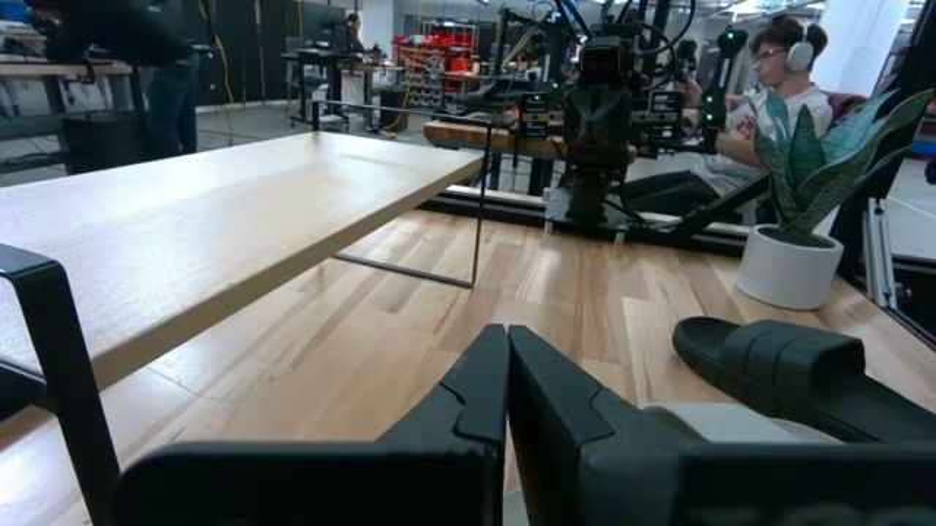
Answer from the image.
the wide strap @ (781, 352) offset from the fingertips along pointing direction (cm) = 22.3
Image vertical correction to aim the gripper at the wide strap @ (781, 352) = down
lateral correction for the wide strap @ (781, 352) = right
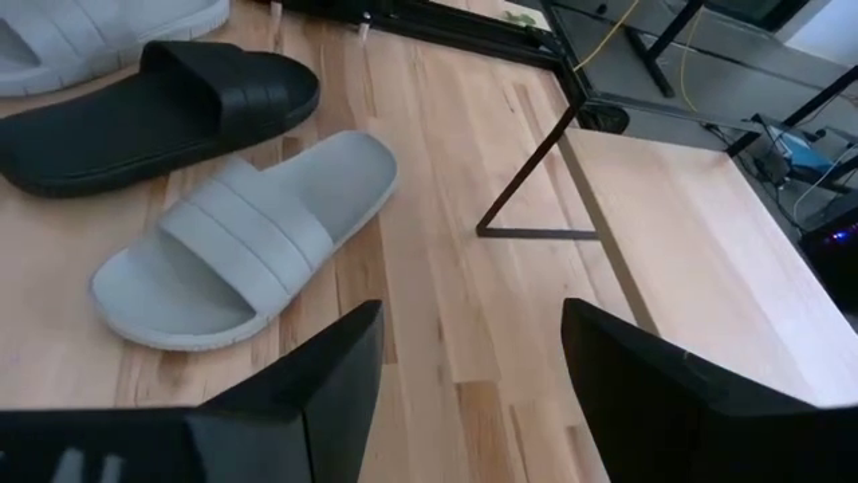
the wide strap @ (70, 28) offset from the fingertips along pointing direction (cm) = 28.3
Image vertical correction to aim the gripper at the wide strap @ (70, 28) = up
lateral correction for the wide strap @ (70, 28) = left
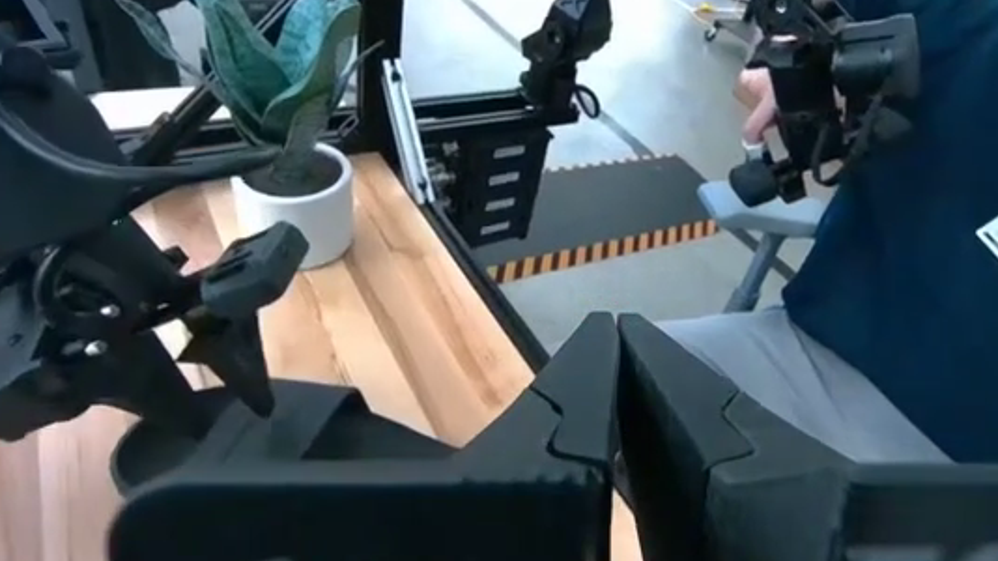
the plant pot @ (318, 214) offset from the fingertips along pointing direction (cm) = 38.0
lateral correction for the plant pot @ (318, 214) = left
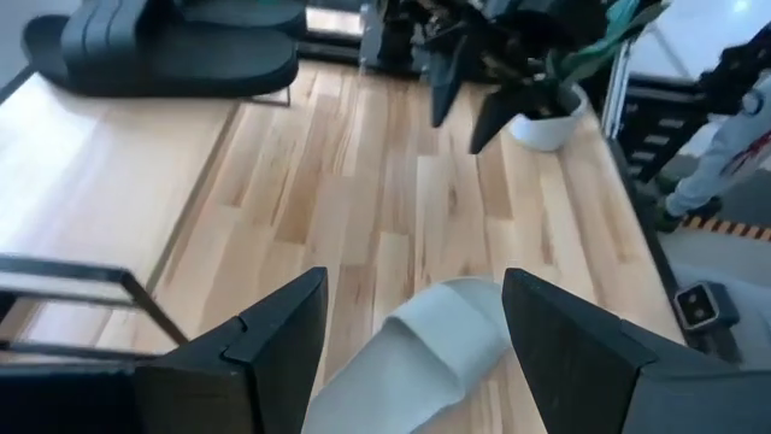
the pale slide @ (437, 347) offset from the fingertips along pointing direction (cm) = 18.8
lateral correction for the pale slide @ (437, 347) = right
